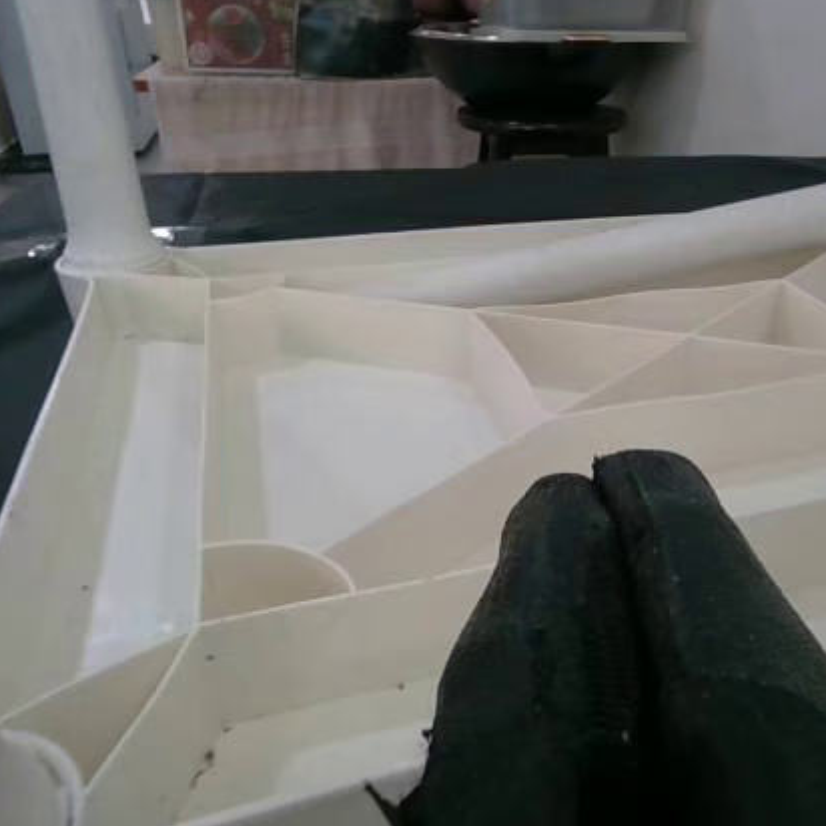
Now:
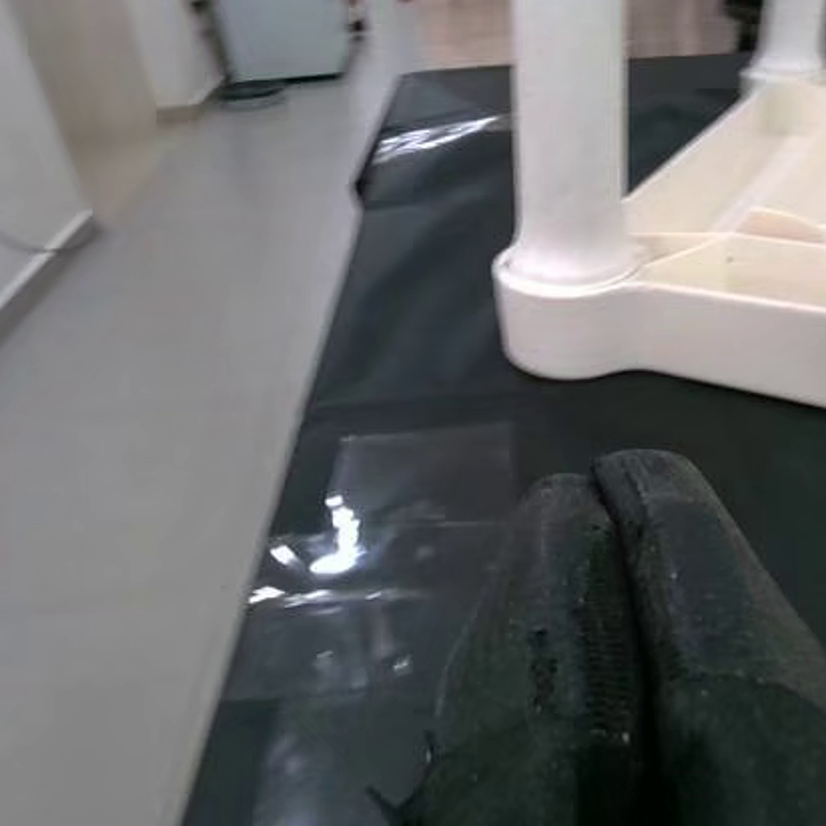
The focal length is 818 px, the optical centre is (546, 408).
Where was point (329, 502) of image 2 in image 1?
out of view
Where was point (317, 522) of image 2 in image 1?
out of view
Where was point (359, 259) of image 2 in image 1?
out of view
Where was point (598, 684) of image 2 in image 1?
on the gripper
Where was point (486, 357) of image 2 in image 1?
out of view
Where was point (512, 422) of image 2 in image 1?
out of view
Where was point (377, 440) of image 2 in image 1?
out of view
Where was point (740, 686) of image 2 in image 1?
on the gripper
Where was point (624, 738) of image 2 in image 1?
on the gripper
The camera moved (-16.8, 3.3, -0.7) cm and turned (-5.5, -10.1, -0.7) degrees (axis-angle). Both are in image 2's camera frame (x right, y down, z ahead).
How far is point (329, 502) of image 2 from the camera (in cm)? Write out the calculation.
Same point in image 1: out of view, so can't triangulate
Depth ≈ 24.8 cm
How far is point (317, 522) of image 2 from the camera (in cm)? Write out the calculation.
Same point in image 1: out of view, so can't triangulate
Depth ≈ 24.1 cm
